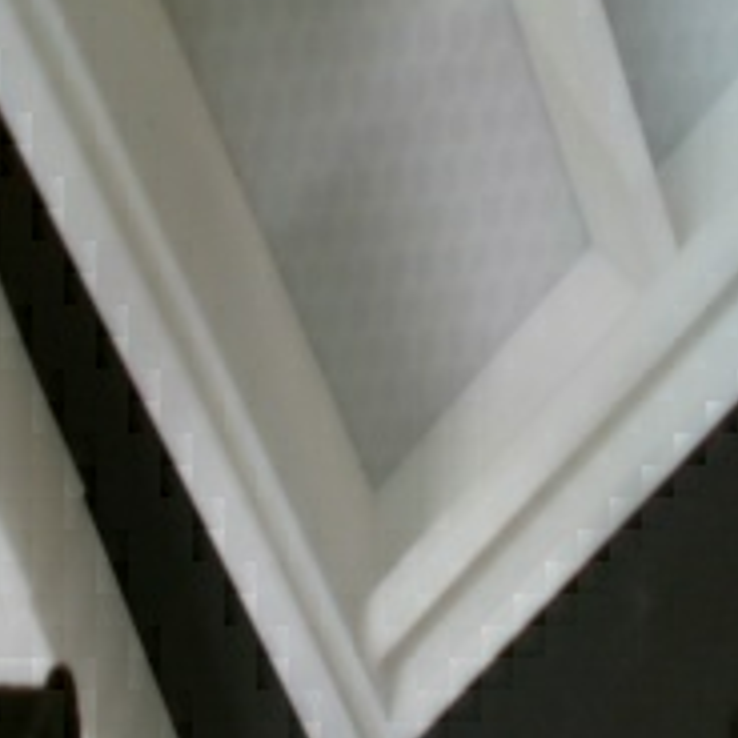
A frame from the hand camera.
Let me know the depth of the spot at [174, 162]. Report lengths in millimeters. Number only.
105
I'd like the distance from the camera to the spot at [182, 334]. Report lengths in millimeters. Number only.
89
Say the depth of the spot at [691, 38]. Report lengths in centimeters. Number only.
14.2
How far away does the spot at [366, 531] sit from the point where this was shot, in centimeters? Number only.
13.7
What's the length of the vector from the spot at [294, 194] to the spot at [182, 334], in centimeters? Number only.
5.8
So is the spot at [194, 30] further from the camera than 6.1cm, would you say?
yes
